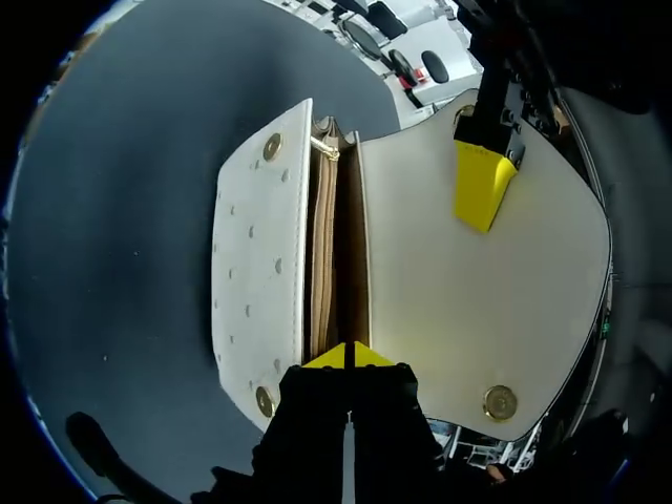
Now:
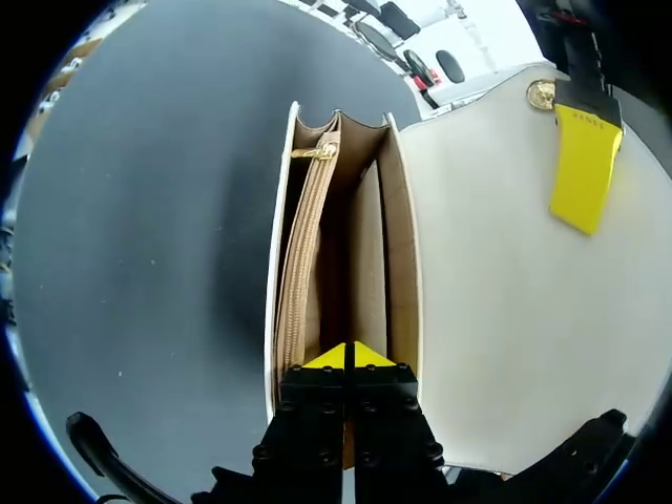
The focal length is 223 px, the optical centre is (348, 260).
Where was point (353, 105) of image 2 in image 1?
[335, 106]
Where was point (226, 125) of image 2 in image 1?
[209, 127]
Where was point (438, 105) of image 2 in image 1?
[422, 104]
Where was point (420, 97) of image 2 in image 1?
[403, 96]
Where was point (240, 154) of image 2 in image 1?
[222, 156]
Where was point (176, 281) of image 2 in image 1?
[161, 278]
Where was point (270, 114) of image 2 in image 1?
[251, 117]
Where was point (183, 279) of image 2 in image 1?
[167, 276]
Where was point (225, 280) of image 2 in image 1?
[207, 276]
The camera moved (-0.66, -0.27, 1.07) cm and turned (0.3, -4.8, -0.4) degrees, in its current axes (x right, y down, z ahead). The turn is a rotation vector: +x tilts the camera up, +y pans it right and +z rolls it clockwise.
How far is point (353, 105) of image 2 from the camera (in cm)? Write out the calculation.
Same point in image 1: (335, 106)
Lens distortion: too large to triangulate
Depth ≈ 30.2 cm
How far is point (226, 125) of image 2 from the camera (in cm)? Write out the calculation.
Same point in image 1: (209, 127)
Lens distortion: too large to triangulate
Depth ≈ 16.7 cm
